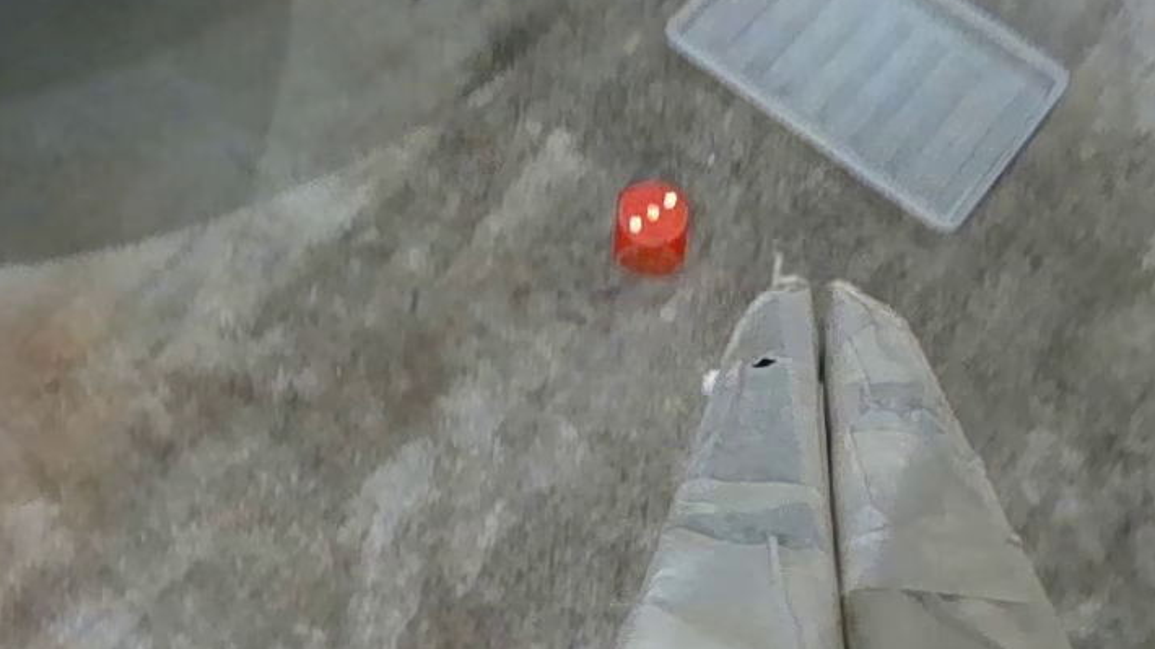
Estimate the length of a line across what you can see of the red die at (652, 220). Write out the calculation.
Physical span ≈ 6.2 cm
Edge pixels: (647, 274), (656, 182)
Apparent span = √((656 − 647)² + (274 − 182)²) = 92 px
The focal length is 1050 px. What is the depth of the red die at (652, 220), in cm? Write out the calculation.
Distance = focal length × physical span / apparent span = 1050 × 6.2 / 92 = 70.8 cm
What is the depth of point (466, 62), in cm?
78.2
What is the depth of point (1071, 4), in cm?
85.3
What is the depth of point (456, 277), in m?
0.72
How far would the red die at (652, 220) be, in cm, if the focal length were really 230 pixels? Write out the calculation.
Distance = focal length × physical span / apparent span = 230 × 6.2 / 92 = 15.5 cm
